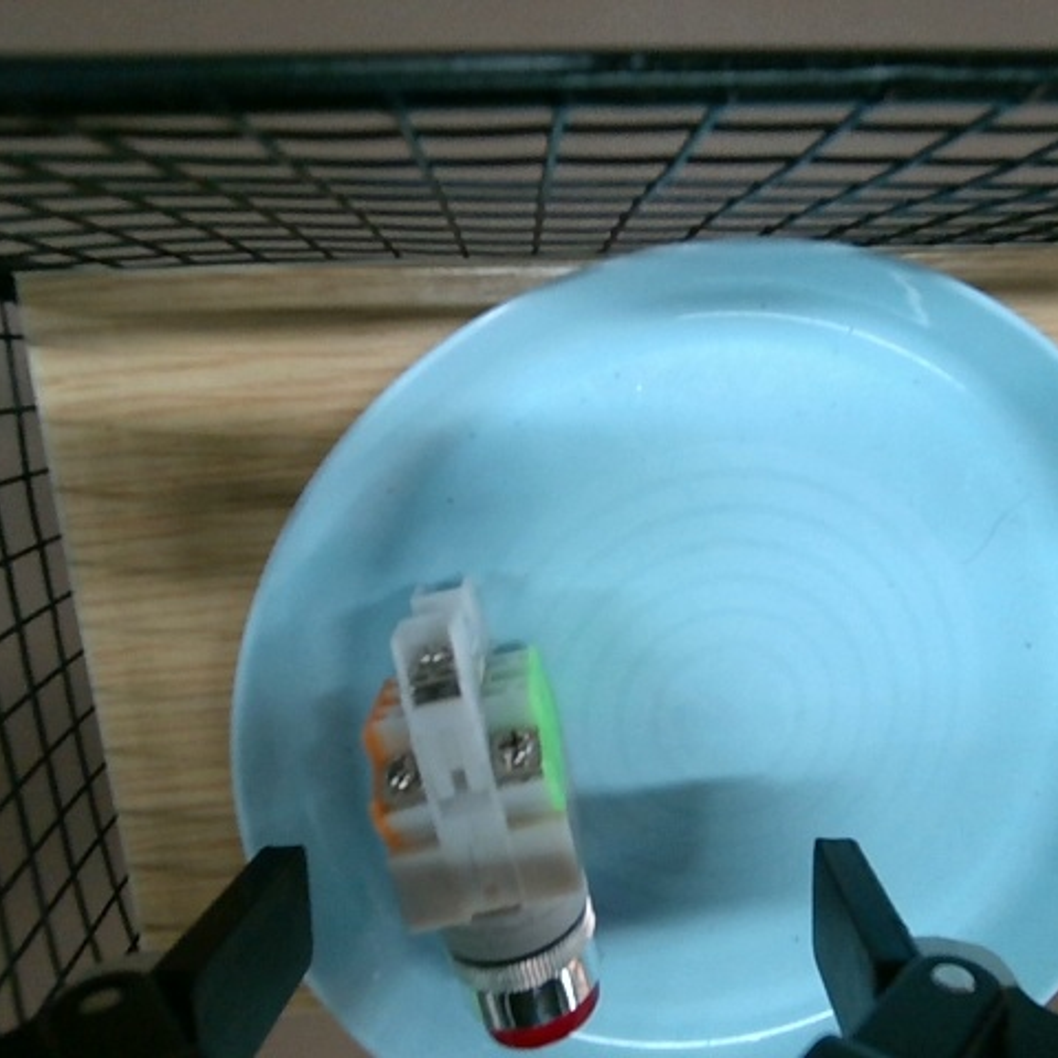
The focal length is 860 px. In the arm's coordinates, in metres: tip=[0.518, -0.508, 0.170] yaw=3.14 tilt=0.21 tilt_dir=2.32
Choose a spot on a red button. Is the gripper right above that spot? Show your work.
Red button: at (470, 807)
Spot straight below the gripper: (566, 861)
Gap right in the image: about -0.016 m
Gap up in the image: about 0.024 m
Image right, in the arm's axes = (cos(yaw), sin(yaw)) = (cos(3.14), sin(3.14)) = (-1.000, 0.002)
Image up, in the arm's axes = (-sin(yaw), cos(yaw)) = (-0.002, -1.000)
Move = gap right * image right + gap up * image up = -0.016 * (-1.000, 0.002) + 0.024 * (-0.002, -1.000) = (0.016, -0.024) m
Target = tip + move = (0.518, -0.508) + (0.016, -0.024) = (0.534, -0.532) m
Length of the move = sqrt(0.016^2 + (-0.024)^2) = 0.029 m
Lined up (within 0.02 m)? 0.029 >= 0.02, so no
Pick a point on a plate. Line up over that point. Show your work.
Plate: at (856, 549)
Spot straight below the gripper: (566, 861)
Gap right in the image: about 0.062 m
Gap up in the image: about 0.055 m
Image right, in the arm's axes = (cos(yaw), sin(yaw)) = (cos(3.14), sin(3.14)) = (-1.000, 0.002)
Image up, in the arm's axes = (-sin(yaw), cos(yaw)) = (-0.002, -1.000)
Move = gap right * image right + gap up * image up = 0.062 * (-1.000, 0.002) + 0.055 * (-0.002, -1.000) = (-0.062, -0.055) m
Target = tip + move = (0.518, -0.508) + (-0.062, -0.055) = (0.456, -0.563) m
Length of the move = sqrt((-0.062)^2 + (-0.055)^2) = 0.083 m
Lined up before the move (within 0.02 m)? 0.083 >= 0.02, so no
